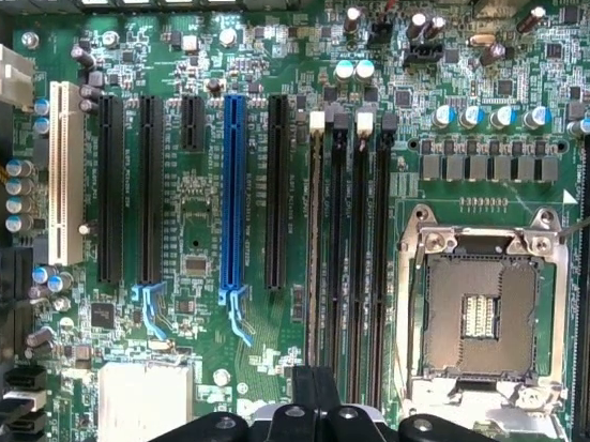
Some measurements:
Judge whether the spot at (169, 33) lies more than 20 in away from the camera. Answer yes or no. no
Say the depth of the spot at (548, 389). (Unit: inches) Looks like 7.8 in.
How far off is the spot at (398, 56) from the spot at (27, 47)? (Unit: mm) Around 183 mm, point to point.
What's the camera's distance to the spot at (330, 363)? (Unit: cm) The spot at (330, 363) sits about 20.2 cm away.
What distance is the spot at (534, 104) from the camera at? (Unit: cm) I'd say 19.6 cm.
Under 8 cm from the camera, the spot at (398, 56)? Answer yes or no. no
